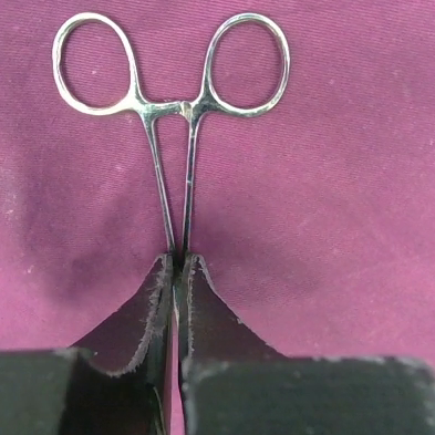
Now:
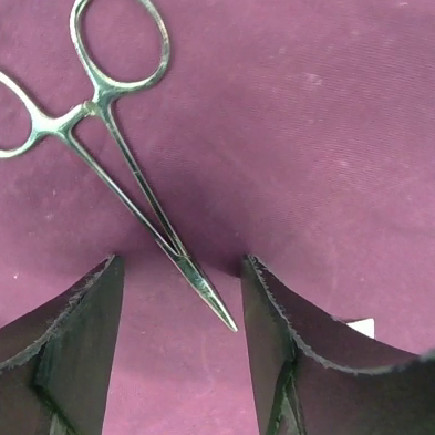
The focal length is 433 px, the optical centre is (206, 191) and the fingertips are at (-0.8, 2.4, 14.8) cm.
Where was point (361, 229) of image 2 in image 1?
out of view
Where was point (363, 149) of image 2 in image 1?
out of view
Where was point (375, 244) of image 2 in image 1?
out of view
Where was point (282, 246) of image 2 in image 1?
[415, 311]
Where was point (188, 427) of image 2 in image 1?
out of view
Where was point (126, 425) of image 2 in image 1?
out of view
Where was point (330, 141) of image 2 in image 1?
out of view
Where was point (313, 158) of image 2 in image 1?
out of view
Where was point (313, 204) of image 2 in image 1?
out of view
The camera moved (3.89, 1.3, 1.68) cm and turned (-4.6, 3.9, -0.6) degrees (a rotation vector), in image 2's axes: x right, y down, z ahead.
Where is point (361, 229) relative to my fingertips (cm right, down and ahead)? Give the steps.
In image 1: out of view, so can't triangulate
Depth by eye ≈ 14.5 cm
Right of the camera = (x - centre x) × depth / focal length = (361 - 206) × 14.5 / 433 = 5.2 cm
Down from the camera = (y - centre y) × depth / focal length = (229 - 191) × 14.5 / 433 = 1.3 cm
From the fingertips = (right, down, depth) - fingertips = (5.2, 1.3, 14.5) - (-0.8, 2.4, 14.8) = (6.0, -1.1, -0.3) cm
Is that point where the fingertips would close? no
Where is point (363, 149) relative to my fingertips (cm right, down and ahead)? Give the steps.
In image 1: out of view, so can't triangulate
Depth by eye ≈ 13.1 cm
Right of the camera = (x - centre x) × depth / focal length = (363 - 206) × 13.1 / 433 = 4.7 cm
Down from the camera = (y - centre y) × depth / focal length = (149 - 191) × 13.1 / 433 = -1.3 cm
From the fingertips = (right, down, depth) - fingertips = (4.7, -1.3, 13.1) - (-0.8, 2.4, 14.8) = (5.5, -3.7, -1.7) cm
Is that point where the fingertips would close? no
